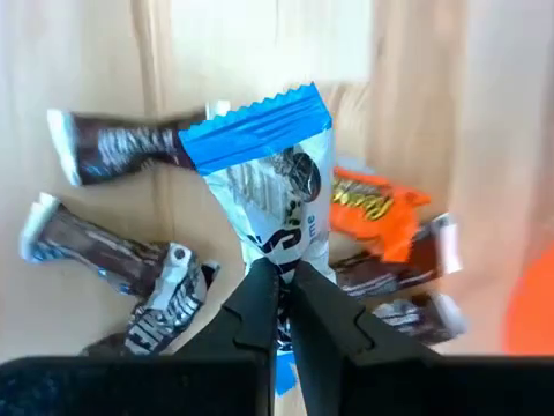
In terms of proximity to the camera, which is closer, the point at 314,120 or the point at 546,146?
the point at 314,120

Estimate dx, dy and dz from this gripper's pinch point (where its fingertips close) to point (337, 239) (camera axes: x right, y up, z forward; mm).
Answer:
(28, 5, 77)

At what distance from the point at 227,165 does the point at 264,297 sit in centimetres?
3.1

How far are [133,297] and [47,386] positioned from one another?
0.155 metres

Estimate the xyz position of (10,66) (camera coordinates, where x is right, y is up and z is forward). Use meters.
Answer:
(-0.114, 0.060, 0.151)

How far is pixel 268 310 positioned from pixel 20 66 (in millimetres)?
156

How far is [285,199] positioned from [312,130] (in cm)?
1.8

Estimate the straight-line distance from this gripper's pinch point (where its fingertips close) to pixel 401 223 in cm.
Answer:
8.2

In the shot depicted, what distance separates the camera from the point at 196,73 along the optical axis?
162 mm

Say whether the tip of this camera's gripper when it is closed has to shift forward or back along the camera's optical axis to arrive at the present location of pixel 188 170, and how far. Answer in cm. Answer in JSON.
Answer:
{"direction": "forward", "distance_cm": 6.0}

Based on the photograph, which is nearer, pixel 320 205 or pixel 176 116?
pixel 320 205

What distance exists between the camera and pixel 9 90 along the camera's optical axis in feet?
0.500

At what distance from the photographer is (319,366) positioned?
73 millimetres

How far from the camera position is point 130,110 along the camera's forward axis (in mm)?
161

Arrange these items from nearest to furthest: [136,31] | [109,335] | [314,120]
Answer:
[314,120] < [136,31] < [109,335]

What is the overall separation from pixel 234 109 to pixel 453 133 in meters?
0.105

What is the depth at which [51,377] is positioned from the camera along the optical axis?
3.4cm

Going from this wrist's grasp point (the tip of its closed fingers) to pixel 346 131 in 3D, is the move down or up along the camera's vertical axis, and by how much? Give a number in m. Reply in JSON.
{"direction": "up", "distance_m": 0.056}

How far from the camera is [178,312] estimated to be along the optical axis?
0.165 meters

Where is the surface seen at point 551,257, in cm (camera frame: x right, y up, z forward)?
(14.1, -2.5, 20.2)

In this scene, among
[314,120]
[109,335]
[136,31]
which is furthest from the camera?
[109,335]

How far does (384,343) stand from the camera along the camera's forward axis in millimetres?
63

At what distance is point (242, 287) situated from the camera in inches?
3.36

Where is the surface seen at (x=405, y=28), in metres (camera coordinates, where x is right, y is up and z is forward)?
(0.057, 0.080, 0.172)

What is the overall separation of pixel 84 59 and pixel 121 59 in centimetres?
1.6

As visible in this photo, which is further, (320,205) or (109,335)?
(109,335)

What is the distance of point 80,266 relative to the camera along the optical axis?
0.172m
